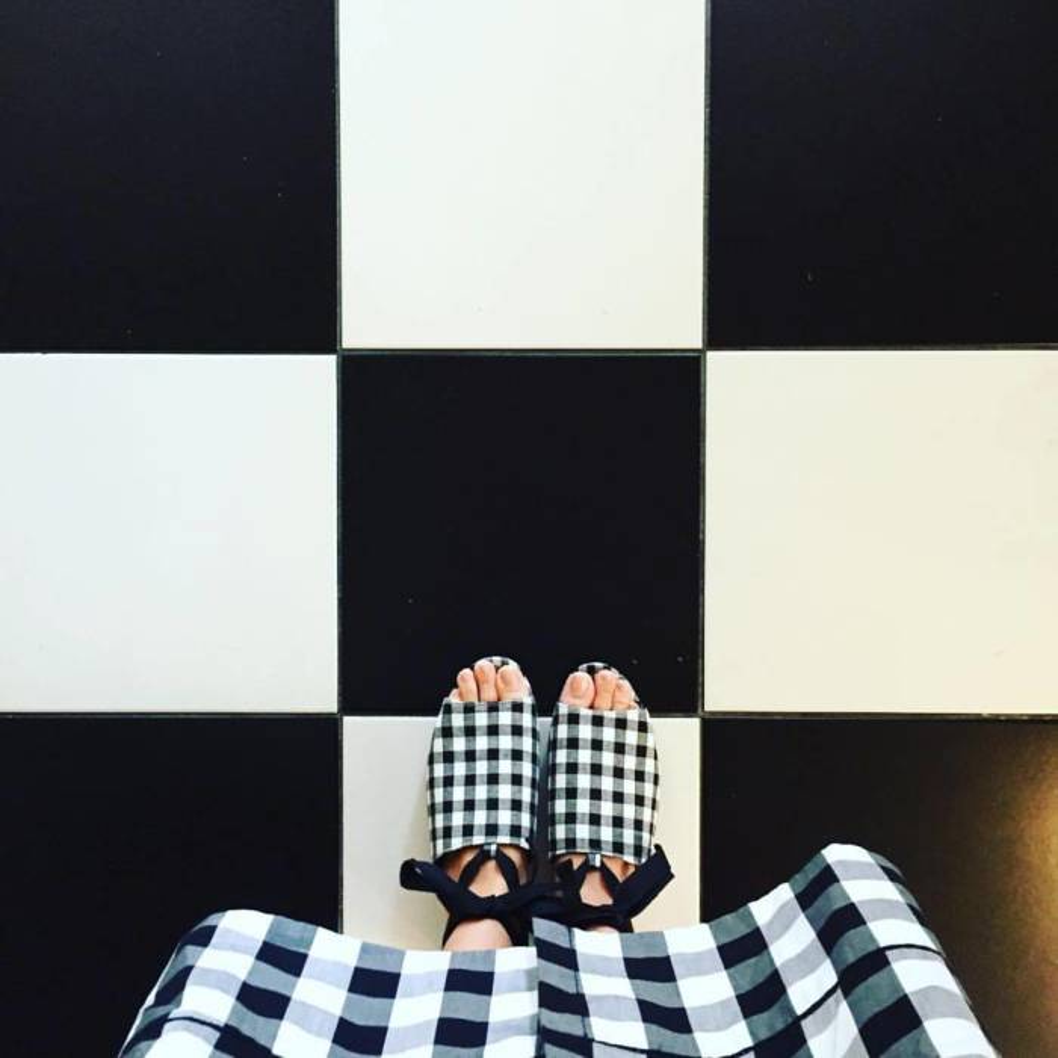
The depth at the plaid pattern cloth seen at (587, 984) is 0.99 metres.
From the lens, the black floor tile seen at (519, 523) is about 1.23 metres away.
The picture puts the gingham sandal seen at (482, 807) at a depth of 1.23 metres.
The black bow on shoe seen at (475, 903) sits 1.21 metres from the camera.
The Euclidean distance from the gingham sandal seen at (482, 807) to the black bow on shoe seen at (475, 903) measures 0.08 metres.
